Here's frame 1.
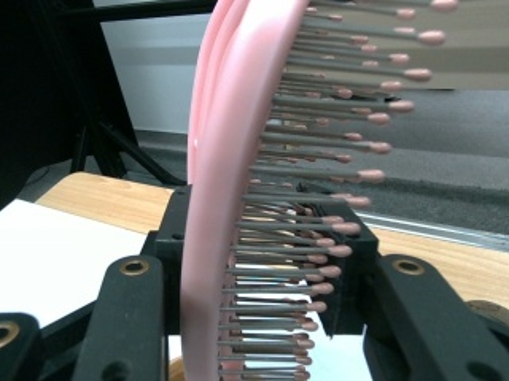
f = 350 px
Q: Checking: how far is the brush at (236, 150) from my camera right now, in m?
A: approx. 0.057 m
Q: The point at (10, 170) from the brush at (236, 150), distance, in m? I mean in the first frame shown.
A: approx. 1.550 m
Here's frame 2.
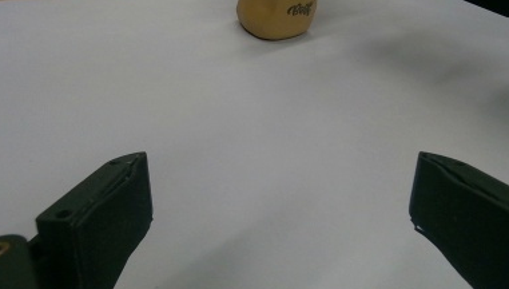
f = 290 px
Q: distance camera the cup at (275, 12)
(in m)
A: approx. 0.285 m
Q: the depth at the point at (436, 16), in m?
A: approx. 0.432 m
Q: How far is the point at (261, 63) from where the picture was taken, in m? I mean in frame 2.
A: approx. 0.275 m
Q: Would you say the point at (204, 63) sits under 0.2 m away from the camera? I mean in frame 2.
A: no
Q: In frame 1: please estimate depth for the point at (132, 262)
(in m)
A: approx. 0.072 m
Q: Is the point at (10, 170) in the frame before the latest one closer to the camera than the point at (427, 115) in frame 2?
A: no
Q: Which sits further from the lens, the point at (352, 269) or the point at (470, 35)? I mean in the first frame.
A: the point at (470, 35)
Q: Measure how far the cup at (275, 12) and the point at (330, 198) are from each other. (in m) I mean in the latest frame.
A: approx. 0.195 m
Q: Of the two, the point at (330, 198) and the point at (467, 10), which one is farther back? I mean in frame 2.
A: the point at (467, 10)
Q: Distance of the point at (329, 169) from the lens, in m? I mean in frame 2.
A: approx. 0.195 m
